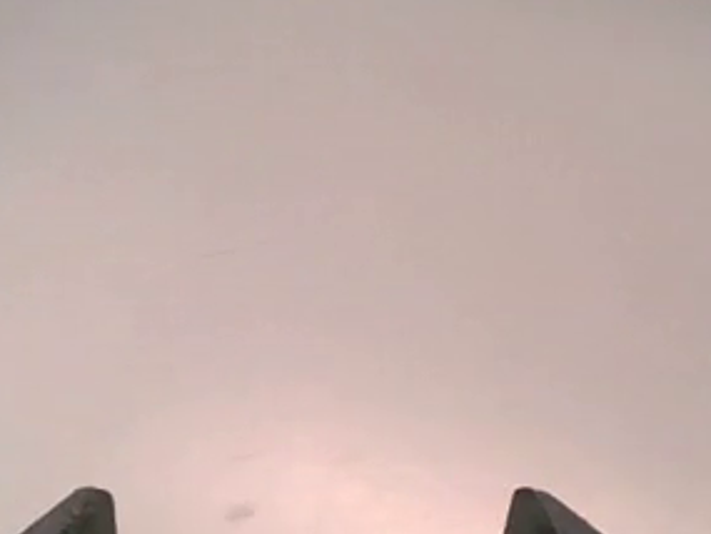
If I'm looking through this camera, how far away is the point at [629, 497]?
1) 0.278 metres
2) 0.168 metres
1)
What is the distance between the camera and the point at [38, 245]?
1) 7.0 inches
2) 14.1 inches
2)
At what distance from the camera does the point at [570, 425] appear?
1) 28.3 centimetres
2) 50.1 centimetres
1)
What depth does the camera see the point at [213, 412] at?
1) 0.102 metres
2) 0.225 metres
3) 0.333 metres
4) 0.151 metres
3)
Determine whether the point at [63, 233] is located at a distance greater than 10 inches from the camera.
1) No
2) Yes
2)
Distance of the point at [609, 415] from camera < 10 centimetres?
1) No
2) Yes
1)
